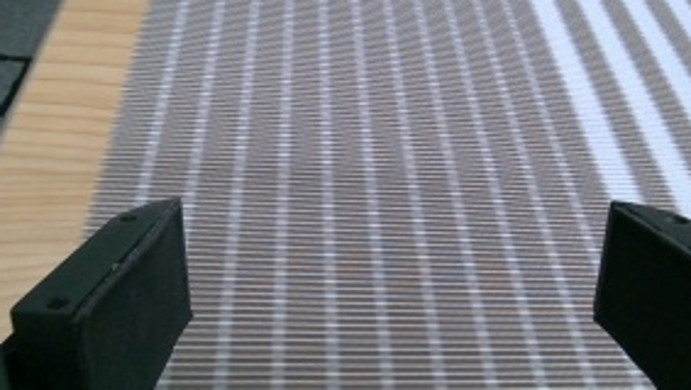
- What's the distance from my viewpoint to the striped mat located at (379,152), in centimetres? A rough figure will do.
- About 16 cm from the camera.
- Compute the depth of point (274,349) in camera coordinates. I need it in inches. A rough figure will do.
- Estimated at 5 in.
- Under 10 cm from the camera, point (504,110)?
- no
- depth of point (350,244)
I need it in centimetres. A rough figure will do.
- About 14 cm.
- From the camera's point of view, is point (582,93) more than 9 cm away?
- yes
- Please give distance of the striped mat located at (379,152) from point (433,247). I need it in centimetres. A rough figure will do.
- My estimate is 4 cm.
